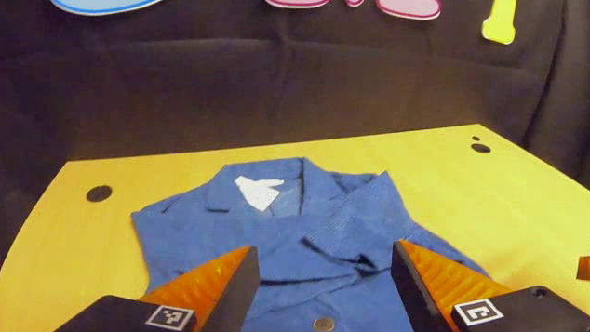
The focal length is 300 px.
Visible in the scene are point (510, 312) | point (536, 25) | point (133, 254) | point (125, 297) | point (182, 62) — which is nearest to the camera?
point (510, 312)

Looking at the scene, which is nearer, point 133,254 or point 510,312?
point 510,312

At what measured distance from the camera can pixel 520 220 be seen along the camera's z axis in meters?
0.41

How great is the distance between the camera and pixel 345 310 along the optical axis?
0.29m

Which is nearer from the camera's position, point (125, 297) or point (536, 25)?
point (125, 297)

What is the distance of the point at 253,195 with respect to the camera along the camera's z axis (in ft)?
1.57

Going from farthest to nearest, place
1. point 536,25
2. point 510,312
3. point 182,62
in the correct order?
point 536,25 → point 182,62 → point 510,312

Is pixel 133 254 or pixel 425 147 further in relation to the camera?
pixel 425 147

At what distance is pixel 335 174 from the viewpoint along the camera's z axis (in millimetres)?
528

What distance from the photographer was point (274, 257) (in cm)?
34.5

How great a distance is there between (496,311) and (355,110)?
59.5 cm

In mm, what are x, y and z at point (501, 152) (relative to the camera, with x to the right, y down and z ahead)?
(515, -26, 618)

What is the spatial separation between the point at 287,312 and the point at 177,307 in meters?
0.24

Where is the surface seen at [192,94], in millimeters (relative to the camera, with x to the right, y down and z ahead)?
(-189, -144, 505)

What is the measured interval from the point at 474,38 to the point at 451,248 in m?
0.56

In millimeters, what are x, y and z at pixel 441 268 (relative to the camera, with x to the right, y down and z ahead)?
(58, 49, 104)

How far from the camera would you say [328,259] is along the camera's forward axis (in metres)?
0.34

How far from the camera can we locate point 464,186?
1.672 feet

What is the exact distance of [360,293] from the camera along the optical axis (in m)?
0.31

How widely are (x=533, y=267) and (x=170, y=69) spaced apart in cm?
69.1

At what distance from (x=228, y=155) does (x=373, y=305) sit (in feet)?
1.42

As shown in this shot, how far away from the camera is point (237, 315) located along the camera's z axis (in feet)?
0.35

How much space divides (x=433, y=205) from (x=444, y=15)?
44.8 centimetres
